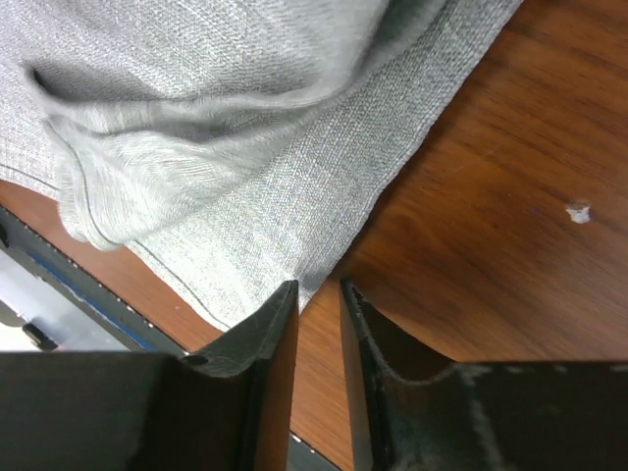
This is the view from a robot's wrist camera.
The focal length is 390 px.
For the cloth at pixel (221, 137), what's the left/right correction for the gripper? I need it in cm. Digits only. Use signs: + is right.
-3.2
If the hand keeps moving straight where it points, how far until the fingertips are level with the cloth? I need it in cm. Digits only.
2.7
